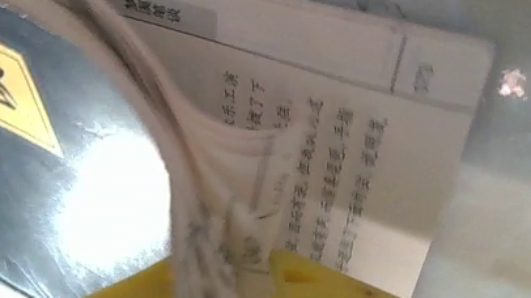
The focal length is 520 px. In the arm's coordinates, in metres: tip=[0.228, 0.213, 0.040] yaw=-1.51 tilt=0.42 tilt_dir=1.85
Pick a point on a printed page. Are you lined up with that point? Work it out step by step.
Printed page: at (343, 156)
Spot straight below the gripper: (286, 187)
Offset right in the image ≈ 0.012 m
Offset up in the image ≈ 0.010 m
Image right, in the arm's axes = (cos(yaw), sin(yaw)) = (cos(-1.51), sin(-1.51)) = (0.061, -0.998)
Image up, in the arm's axes = (-sin(yaw), cos(yaw)) = (0.998, 0.061)
Move = offset right · image right + offset up · image up = 0.012 · (0.061, -0.998) + 0.010 · (0.998, 0.061) = (0.011, -0.011) m
Target = tip + move = (0.228, 0.213) + (0.011, -0.011) = (0.239, 0.202) m
Distance to move = √(0.011² + (-0.011)²) = 0.016 m
Lined up (within 0.02 m)? 0.016 < 0.02, so yes
